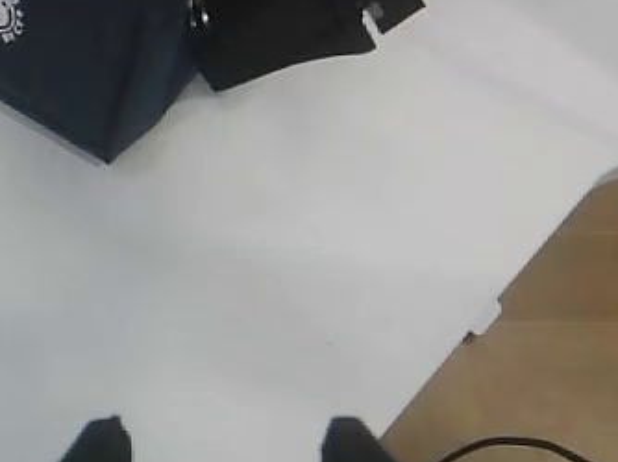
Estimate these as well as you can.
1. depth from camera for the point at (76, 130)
40.0 cm
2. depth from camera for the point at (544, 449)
121.5 cm
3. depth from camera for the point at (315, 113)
46.8 cm
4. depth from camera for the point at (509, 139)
48.2 cm
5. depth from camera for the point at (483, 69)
50.3 cm
